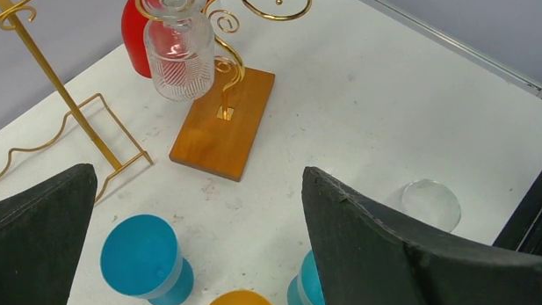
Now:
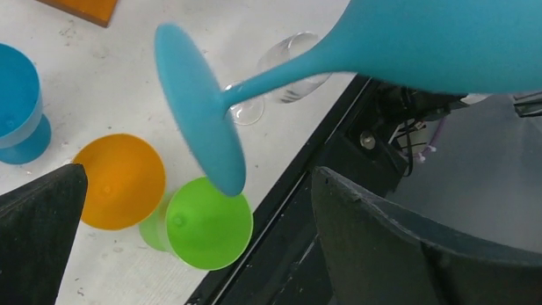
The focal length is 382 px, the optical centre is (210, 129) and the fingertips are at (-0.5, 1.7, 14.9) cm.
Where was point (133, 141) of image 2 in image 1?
[254, 297]
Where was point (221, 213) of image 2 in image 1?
out of view
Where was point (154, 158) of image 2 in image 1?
out of view
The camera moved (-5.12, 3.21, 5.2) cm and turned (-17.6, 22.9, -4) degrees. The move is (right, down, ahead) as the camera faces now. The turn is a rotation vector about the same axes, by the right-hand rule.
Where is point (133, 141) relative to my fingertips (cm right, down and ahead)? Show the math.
Match in image 1: (254, 297)
Lens distortion: small
Without the rotation = (254, 297) rotated by (17.6, -22.9, 4) degrees = (92, 170)
Shift in x = 92 − 133 = -41 px
Pixels from centre = 92 − 210 = -118 px
Depth = (focal length × move right − pixels from centre × move ahead) / shift = (382 × (-5.12) − (-118) × 5.2) / (-41) = (-1955.84 − (-613.6)) / (-41) = -1342.24 / (-41) = 32.7 cm
Right of the camera = (x − centre x) × depth / focal length = (133 − 210) × 32.7 / 382 = -6.6 cm
Down from the camera = (y − centre y) × depth / focal length = (141 − 129) × 32.7 / 382 = 1.0 cm
Offset = (right, down, depth) − fingertips = (-6.6, 1.0, 32.7) − (-0.5, 1.7, 14.9) = (-6.1, -0.7, 17.8) cm
Between the fingers? no
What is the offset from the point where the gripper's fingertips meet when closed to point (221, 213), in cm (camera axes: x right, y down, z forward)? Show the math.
Match in image 1: out of view, so can't triangulate
Depth by eye ≈ 35.4 cm
Right of the camera = (x − centre x) × depth / focal length = (221 − 210) × 35.4 / 382 = 1.0 cm
Down from the camera = (y − centre y) × depth / focal length = (213 − 129) × 35.4 / 382 = 7.8 cm
Offset = (right, down, depth) − fingertips = (1.0, 7.8, 35.4) − (-0.5, 1.7, 14.9) = (1.5, 6.1, 20.5) cm
Between the fingers? no
